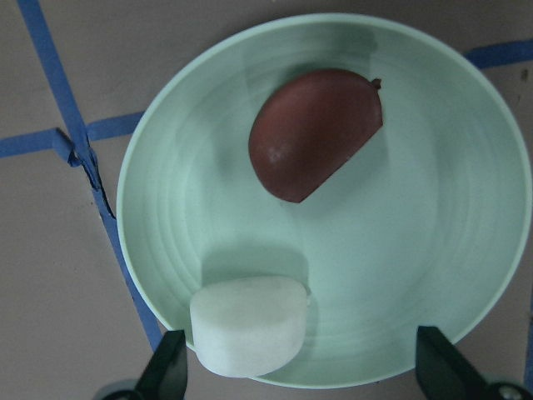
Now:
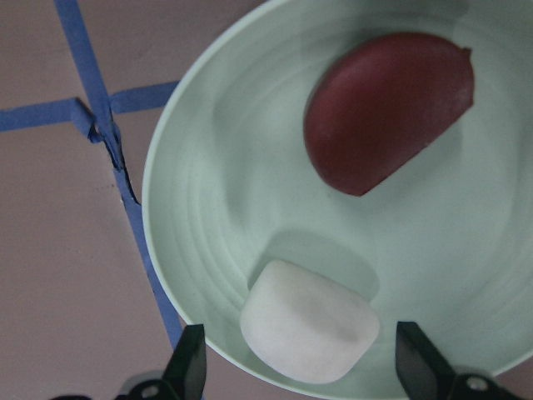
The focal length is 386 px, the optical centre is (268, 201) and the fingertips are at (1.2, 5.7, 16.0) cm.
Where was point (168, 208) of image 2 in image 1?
[140, 221]
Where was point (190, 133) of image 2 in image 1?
[156, 155]
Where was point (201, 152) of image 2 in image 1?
[168, 171]
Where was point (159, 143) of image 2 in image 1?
[129, 165]
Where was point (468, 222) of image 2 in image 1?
[401, 220]
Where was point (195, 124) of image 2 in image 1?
[160, 147]
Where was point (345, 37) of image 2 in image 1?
[281, 72]
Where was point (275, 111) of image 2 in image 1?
[228, 134]
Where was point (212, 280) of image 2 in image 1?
[184, 284]
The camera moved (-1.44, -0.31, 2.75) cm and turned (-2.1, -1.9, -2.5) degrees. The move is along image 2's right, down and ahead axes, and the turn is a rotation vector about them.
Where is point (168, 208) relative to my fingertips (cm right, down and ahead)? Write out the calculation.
In image 1: (140, 221)
Lens distortion: small
Corrected for the turn = (140, 221) rotated by (2.1, 1.9, 2.5) degrees = (154, 201)
Disparity in x = 154 − 168 = -14 px
Pixels from centre = 154 − 268 = -114 px
Depth = (focal length × move right − pixels from centre × move ahead) / disparity = (386 × (-1.44) − (-114) × 2.75) / (-14) = (-555.84 − (-313.5)) / (-14) = -242.34 / (-14) = 17.3 cm
Right of the camera = (x − centre x) × depth / focal length = (168 − 268) × 17.3 / 386 = -4.5 cm
Down from the camera = (y − centre y) × depth / focal length = (208 − 201) × 17.3 / 386 = 0.3 cm
From the fingertips = (right, down, depth) − fingertips = (-4.5, 0.3, 17.3) − (1.2, 5.7, 16.0) = (-5.7, -5.4, 1.3) cm
Is that point where the fingertips would close? no
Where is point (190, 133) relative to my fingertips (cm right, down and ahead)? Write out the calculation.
In image 1: (156, 155)
Lens distortion: small
Corrected for the turn = (156, 155) rotated by (2.1, 1.9, 2.5) degrees = (172, 137)
Disparity in x = 172 − 190 = -18 px
Pixels from centre = 172 − 268 = -96 px
Depth = (focal length × move right − pixels from centre × move ahead) / disparity = (386 × (-1.44) − (-96) × 2.75) / (-18) = (-555.84 − (-264)) / (-18) = -291.84 / (-18) = 16.2 cm
Right of the camera = (x − centre x) × depth / focal length = (190 − 268) × 16.2 / 386 = -3.3 cm
Down from the camera = (y − centre y) × depth / focal length = (133 − 201) × 16.2 / 386 = -2.9 cm
From the fingertips = (right, down, depth) − fingertips = (-3.3, -2.9, 16.2) − (1.2, 5.7, 16.0) = (-4.5, -8.6, 0.2) cm
Is that point where the fingertips would close? no
